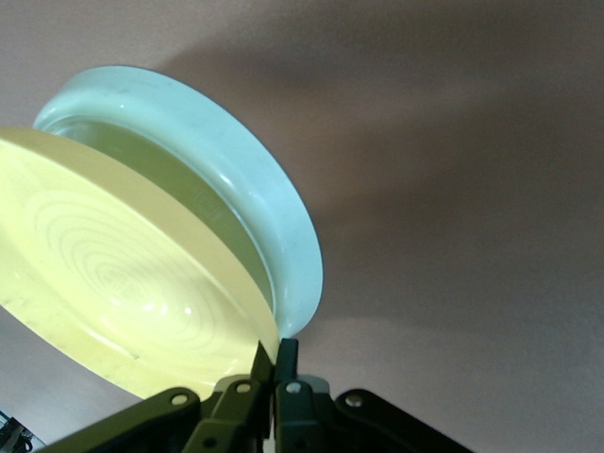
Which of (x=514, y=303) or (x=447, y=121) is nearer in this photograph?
(x=447, y=121)

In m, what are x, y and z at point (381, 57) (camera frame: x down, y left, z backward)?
(-0.054, -0.025, -0.116)

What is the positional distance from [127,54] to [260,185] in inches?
3.21

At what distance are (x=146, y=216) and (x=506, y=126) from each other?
11.2cm

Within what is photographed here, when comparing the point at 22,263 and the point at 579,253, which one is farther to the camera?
the point at 22,263

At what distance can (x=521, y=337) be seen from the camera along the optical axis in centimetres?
15.3

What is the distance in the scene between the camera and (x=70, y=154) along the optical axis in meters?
0.109

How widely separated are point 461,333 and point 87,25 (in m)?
0.214

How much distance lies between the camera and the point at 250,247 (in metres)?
0.151

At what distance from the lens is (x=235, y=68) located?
13.9 centimetres

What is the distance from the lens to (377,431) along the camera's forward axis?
0.314 feet

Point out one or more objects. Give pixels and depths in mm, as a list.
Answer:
- green plate [268, 203]: 152 mm

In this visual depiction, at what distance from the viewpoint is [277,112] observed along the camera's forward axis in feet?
0.464

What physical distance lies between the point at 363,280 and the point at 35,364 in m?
0.597

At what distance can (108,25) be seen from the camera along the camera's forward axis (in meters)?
0.152

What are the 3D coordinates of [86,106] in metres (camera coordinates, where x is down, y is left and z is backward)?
(-0.052, 0.092, -0.153)

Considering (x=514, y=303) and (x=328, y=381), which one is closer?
(x=514, y=303)

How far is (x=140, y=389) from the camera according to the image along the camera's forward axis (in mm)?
196
